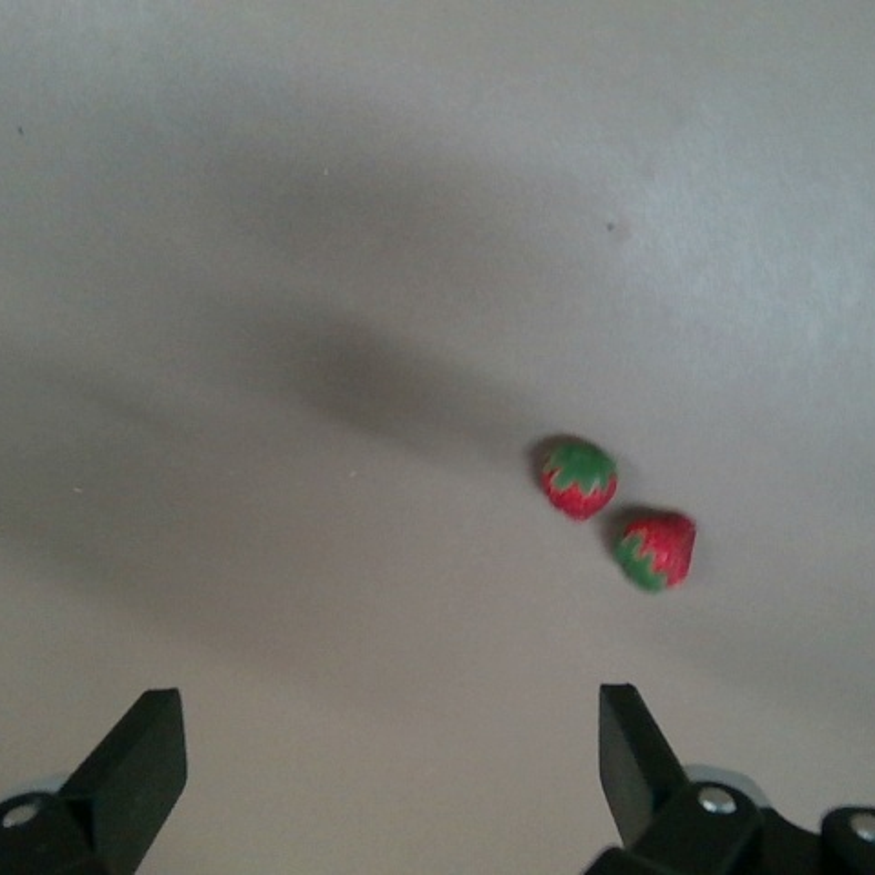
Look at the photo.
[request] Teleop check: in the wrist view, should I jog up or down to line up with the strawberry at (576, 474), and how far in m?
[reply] up by 0.03 metres
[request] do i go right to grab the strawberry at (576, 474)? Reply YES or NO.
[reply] YES
